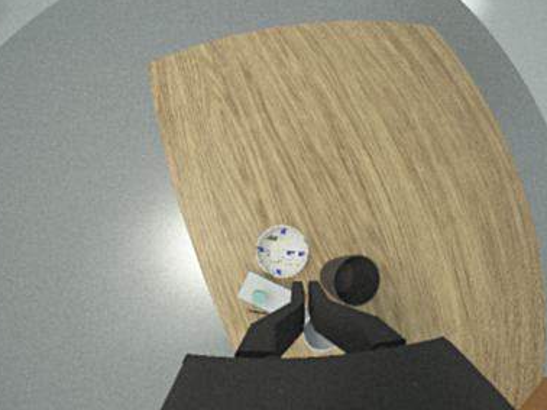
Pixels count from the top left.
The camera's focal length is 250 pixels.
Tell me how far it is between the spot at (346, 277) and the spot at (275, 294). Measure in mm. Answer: Approx. 158 mm
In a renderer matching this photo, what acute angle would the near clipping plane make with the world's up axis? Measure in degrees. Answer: Approx. 78°
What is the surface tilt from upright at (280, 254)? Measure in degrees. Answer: Approx. 88°
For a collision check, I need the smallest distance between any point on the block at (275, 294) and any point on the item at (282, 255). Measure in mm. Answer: Approx. 10 mm
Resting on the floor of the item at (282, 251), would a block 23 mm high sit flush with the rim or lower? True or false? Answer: True
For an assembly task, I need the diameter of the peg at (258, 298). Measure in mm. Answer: Approx. 24 mm
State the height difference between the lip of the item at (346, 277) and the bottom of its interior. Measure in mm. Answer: Approx. 107 mm
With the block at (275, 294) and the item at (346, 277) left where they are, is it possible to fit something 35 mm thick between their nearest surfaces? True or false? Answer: True
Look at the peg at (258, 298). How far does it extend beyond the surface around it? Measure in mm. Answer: Approx. 28 mm
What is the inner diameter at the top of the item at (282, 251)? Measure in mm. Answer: Approx. 95 mm
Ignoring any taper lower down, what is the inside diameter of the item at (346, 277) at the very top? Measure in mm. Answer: Approx. 84 mm
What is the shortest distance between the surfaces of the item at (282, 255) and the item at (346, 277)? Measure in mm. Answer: Approx. 38 mm
